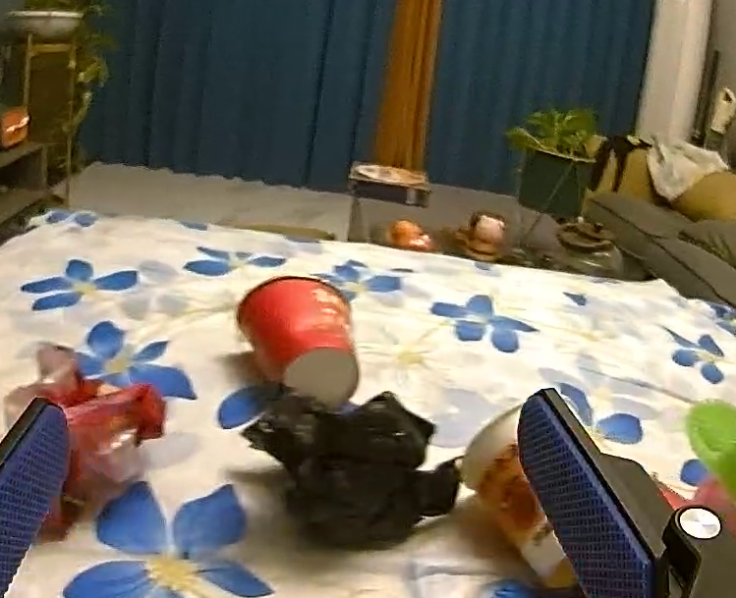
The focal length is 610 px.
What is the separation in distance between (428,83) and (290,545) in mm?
3109

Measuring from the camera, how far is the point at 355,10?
289.6cm

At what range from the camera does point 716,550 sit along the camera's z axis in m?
0.07

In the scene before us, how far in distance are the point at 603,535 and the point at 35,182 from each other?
7.268 ft

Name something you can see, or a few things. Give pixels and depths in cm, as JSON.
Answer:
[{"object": "crinkled red wrapper", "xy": [105, 435], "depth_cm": 24.7}, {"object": "tipped red paper cup", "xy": [304, 331], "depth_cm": 35.3}, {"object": "crumpled black plastic bag", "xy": [349, 475], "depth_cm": 24.7}]

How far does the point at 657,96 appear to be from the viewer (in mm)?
2944

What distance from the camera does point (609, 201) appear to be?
2.44 meters

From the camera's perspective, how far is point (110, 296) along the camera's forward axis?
0.45 meters

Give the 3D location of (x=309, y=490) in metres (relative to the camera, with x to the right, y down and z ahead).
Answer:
(-0.024, 0.083, 0.250)

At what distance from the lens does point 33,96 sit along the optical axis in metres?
1.91

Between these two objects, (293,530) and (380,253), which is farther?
(380,253)

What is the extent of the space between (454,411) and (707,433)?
0.552 ft

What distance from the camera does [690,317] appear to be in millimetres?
605

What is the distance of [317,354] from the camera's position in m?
0.34

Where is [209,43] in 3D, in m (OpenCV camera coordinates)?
(-0.826, -1.360, 2.908)

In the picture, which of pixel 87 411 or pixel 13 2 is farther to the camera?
pixel 13 2

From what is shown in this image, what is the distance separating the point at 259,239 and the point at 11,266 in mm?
261
